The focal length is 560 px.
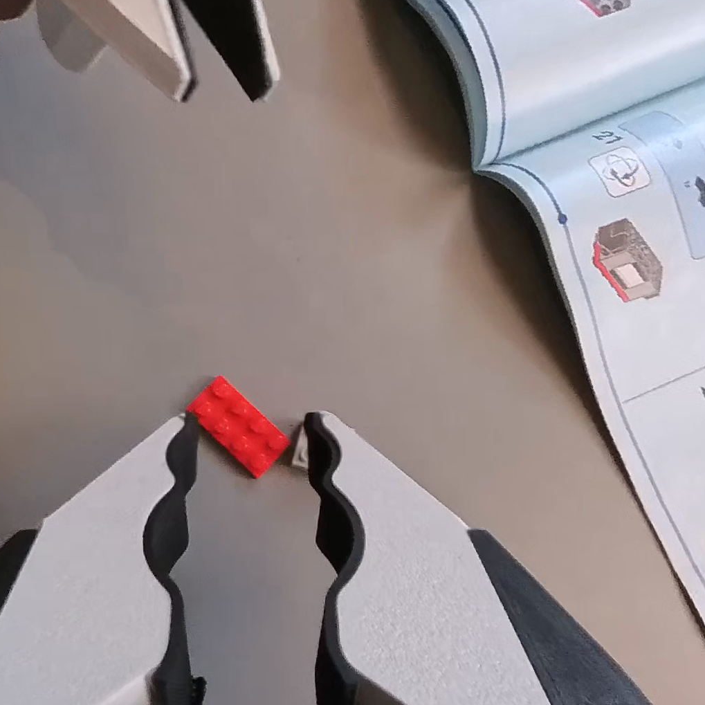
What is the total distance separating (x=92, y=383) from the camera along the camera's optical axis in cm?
17.1

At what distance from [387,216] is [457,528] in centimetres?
13.8

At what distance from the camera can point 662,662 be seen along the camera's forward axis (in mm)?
180

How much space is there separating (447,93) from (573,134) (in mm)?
46

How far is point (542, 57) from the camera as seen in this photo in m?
0.22

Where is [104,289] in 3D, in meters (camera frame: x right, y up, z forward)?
(-0.084, 0.019, 0.183)

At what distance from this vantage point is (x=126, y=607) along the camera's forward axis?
0.227ft

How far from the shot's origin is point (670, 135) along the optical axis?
0.23 metres

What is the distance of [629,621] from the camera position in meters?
0.18

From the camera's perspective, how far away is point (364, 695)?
0.06 metres

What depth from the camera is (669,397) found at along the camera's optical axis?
0.21 meters

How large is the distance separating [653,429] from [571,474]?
0.03 m

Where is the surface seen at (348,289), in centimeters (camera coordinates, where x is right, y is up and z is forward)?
(-0.4, 1.8, 20.1)

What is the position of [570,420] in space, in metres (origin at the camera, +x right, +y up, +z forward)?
(0.071, -0.027, 0.202)

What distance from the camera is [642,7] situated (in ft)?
0.75

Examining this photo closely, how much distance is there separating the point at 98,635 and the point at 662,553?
0.19 metres
